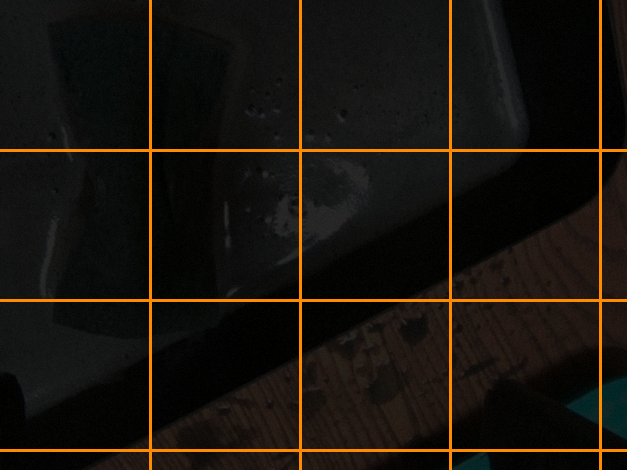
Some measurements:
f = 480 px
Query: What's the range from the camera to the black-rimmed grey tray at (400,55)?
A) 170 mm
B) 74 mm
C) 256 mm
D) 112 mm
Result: A
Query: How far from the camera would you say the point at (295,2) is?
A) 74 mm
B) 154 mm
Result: B
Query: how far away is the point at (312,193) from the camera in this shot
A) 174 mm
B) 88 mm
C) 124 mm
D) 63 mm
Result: A
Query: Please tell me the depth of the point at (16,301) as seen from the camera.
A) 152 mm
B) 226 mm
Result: A
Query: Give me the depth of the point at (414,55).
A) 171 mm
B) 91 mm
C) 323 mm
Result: A
